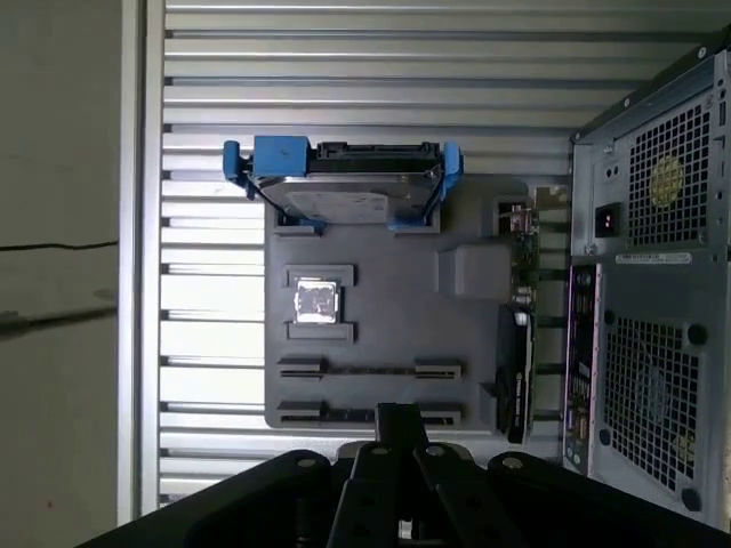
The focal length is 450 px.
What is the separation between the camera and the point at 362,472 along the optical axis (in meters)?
0.100

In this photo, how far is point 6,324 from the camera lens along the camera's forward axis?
482mm

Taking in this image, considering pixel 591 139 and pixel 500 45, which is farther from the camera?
pixel 500 45

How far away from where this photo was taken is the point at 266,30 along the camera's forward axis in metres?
0.377

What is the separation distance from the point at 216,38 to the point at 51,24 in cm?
120.7

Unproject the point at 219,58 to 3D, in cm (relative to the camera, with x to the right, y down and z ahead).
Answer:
(-12.4, -18.6, 37.8)

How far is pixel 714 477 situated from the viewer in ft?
0.679

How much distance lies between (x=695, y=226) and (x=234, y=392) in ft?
1.132

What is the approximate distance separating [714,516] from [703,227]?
0.462 feet

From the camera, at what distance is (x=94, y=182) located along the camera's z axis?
1206 millimetres

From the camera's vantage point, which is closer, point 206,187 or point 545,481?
point 545,481

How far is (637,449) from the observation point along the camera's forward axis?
26.8 centimetres

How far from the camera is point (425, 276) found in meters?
0.368

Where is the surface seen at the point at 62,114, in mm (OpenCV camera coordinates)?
(-824, -446, 1210)

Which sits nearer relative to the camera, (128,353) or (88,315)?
(128,353)

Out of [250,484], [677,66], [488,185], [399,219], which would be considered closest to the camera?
[250,484]

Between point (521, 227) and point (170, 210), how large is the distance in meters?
0.282

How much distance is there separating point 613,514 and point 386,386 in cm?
28.8

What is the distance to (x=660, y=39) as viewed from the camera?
1.202 ft

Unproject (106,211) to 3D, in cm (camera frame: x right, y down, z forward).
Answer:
(-69.8, -18.1, 120.6)

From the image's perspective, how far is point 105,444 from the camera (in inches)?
47.58

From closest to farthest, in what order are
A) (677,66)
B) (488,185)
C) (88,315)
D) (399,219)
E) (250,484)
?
1. (250,484)
2. (677,66)
3. (399,219)
4. (488,185)
5. (88,315)

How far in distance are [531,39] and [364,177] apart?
24.9cm
